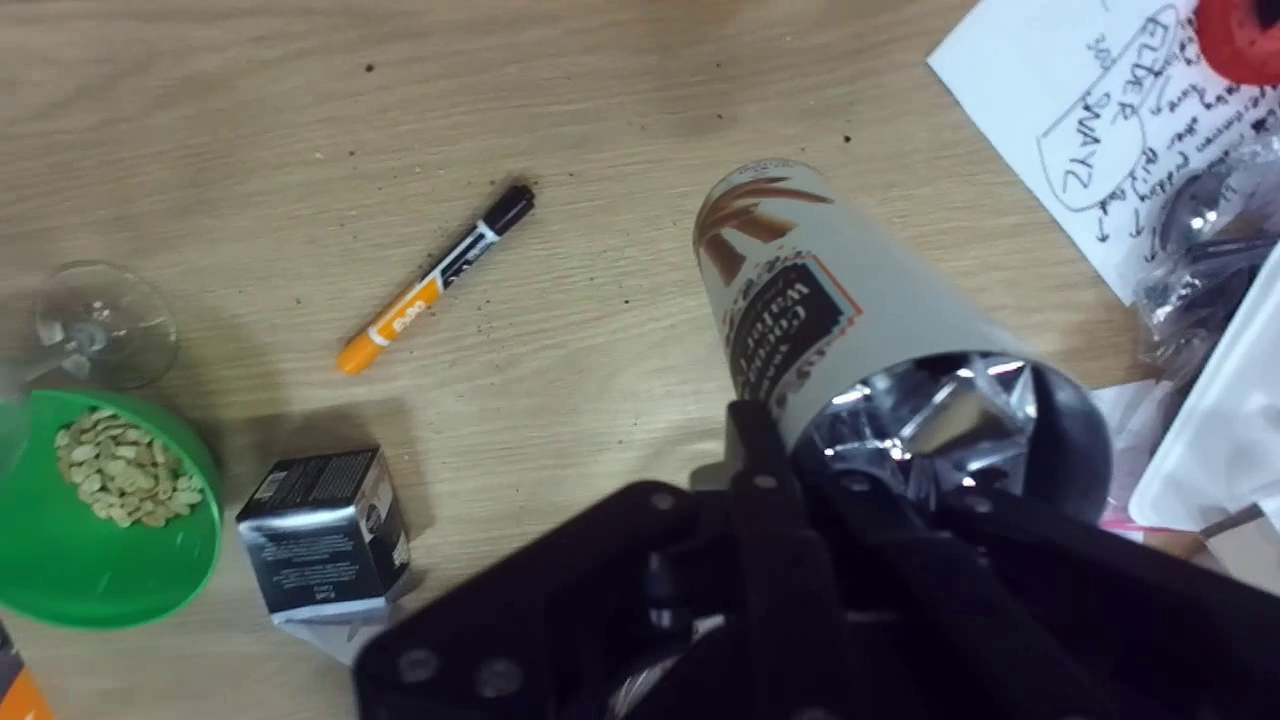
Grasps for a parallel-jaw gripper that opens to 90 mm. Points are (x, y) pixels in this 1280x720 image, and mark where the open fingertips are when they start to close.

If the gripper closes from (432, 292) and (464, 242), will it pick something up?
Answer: No

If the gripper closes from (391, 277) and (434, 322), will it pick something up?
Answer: Yes

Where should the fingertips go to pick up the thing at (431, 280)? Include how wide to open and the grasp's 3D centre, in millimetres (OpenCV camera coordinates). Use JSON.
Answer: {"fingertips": [[412, 257], [459, 300]], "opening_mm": 36, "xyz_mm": [-119, -49, 428]}

